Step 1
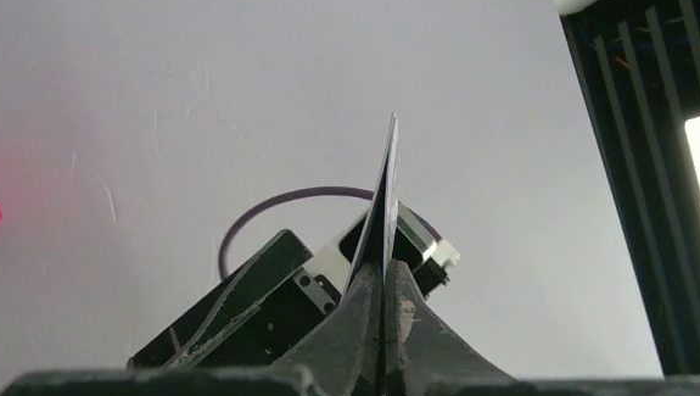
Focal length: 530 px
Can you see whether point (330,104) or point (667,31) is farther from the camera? Point (667,31).
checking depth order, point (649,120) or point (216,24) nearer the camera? Point (216,24).
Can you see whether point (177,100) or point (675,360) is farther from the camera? Point (675,360).
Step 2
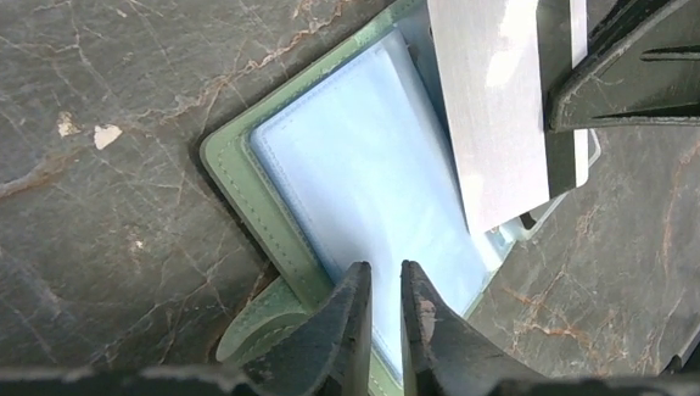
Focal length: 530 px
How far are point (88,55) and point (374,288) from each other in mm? 93 mm.
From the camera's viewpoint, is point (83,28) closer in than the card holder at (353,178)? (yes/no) Yes.
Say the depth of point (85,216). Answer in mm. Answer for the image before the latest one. 688 mm.
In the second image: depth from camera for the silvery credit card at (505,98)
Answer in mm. 169 mm.
